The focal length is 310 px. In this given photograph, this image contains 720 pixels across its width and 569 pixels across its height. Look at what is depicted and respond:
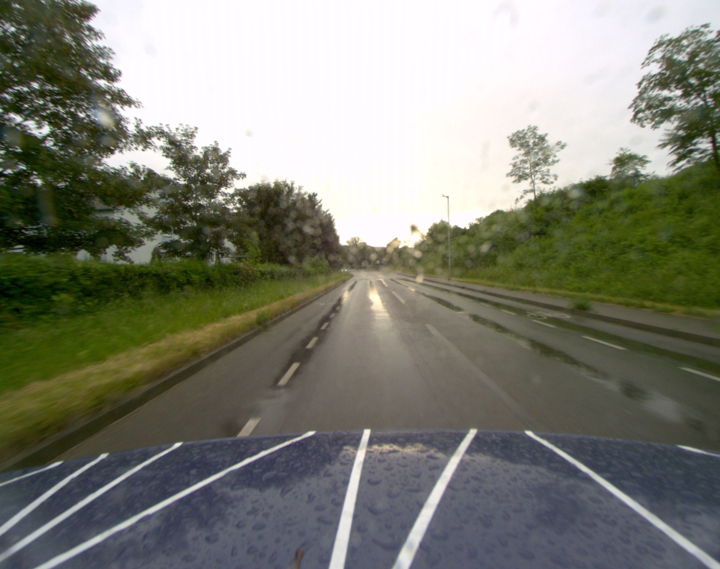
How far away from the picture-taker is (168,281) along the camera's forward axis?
11.8 meters

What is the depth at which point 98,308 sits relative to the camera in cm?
880

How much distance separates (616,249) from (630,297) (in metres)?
4.76

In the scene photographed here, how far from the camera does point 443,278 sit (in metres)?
31.3

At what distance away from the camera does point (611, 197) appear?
70.7ft

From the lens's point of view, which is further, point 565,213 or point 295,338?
point 565,213

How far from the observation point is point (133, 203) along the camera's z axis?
10933mm

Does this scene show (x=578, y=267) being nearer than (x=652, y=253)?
No

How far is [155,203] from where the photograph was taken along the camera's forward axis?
1165 centimetres

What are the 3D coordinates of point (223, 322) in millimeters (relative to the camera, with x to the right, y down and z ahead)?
(-3664, 989, 8590)

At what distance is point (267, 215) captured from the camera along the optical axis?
28772 mm

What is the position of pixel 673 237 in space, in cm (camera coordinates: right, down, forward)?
(1151, -172, 1118)

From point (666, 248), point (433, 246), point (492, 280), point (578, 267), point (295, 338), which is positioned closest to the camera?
point (295, 338)

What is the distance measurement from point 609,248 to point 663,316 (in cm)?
811

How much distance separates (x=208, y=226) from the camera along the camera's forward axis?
618 inches

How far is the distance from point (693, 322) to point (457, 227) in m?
64.9

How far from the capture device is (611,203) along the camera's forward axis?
65.1ft

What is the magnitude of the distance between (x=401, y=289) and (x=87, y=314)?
56.2ft

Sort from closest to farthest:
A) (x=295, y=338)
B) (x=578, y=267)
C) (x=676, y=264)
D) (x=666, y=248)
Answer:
1. (x=295, y=338)
2. (x=676, y=264)
3. (x=666, y=248)
4. (x=578, y=267)

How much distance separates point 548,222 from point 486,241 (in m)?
5.47

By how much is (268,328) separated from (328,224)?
4852cm

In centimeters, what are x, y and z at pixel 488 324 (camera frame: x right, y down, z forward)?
(354, 110, 861)

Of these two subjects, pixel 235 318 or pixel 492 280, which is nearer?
pixel 235 318
